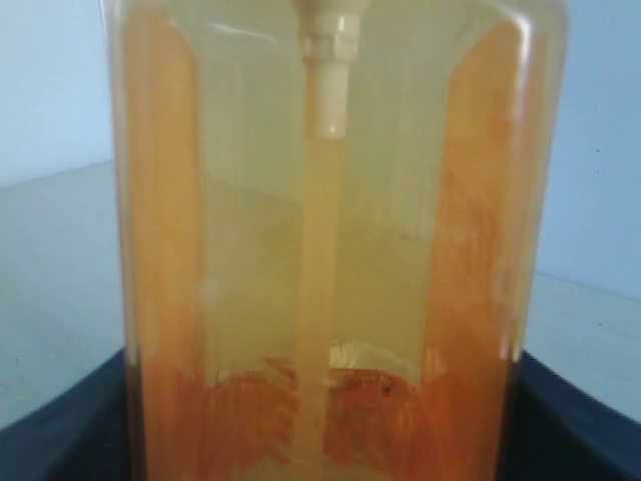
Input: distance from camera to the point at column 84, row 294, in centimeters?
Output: 40.5 centimeters
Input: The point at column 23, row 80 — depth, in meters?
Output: 0.643 meters
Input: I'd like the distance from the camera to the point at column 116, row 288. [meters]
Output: 0.414 meters
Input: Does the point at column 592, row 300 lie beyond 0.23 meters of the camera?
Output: yes
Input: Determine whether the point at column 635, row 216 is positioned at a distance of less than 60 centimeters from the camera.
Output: yes
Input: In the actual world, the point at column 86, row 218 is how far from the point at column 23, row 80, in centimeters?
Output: 22.8 centimeters
